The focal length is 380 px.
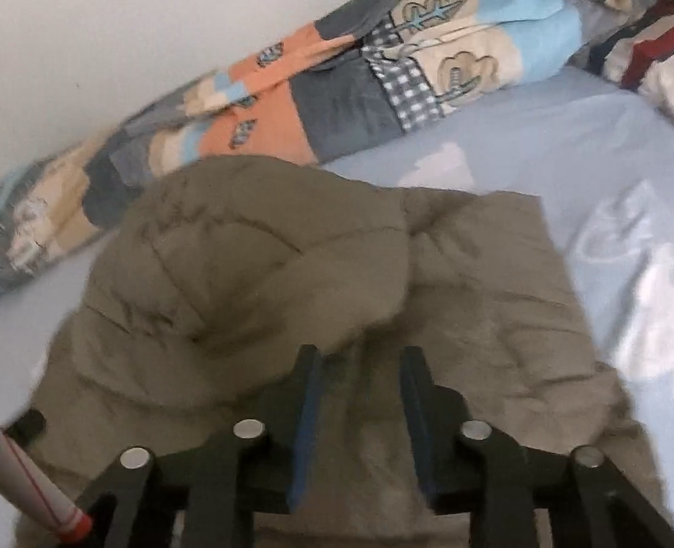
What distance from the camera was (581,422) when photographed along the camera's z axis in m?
0.16

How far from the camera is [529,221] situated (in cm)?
23.4

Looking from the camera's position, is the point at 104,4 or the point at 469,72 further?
the point at 104,4

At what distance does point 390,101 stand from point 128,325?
1.288 ft

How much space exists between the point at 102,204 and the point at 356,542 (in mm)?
644

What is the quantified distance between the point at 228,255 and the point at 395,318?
110 millimetres

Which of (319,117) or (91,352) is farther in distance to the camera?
(319,117)

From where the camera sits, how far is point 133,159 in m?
0.54

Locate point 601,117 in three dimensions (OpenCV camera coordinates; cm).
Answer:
(34.3, -20.1, 37.1)

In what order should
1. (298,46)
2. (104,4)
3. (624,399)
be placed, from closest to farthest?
1. (624,399)
2. (298,46)
3. (104,4)

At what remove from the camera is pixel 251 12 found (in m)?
0.75

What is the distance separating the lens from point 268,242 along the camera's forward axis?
0.758 feet

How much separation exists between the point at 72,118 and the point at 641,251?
1.31 meters

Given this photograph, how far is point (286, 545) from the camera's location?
0.17 meters

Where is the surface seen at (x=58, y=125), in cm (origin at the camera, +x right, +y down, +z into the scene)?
(-88.0, -44.4, 87.2)

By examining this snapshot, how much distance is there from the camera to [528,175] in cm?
35.2

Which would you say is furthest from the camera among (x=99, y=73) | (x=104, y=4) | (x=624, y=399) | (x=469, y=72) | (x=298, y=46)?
(x=99, y=73)

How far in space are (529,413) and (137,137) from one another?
63.3cm

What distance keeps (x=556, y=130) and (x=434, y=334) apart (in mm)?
359

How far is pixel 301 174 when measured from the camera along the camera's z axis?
264 millimetres

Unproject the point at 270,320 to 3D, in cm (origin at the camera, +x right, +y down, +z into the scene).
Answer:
(-3.8, 2.7, 21.1)

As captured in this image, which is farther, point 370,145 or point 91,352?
point 370,145

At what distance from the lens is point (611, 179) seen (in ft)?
0.99
